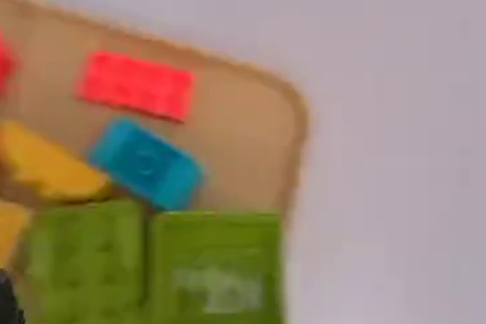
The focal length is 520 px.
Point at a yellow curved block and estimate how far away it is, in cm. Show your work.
Location: (37, 162)
Edge pixels: (33, 186), (58, 146)
Apparent size = sqrt((58 - 33)**2 + (186 - 146)**2) = 47 px
Actual size ~ 2.6 cm
Depth = focal length * actual size / apparent size = 520 * 2.6 / 47 = 28.8 cm
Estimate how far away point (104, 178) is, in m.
0.285
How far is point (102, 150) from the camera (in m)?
0.296
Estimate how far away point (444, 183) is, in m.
0.344
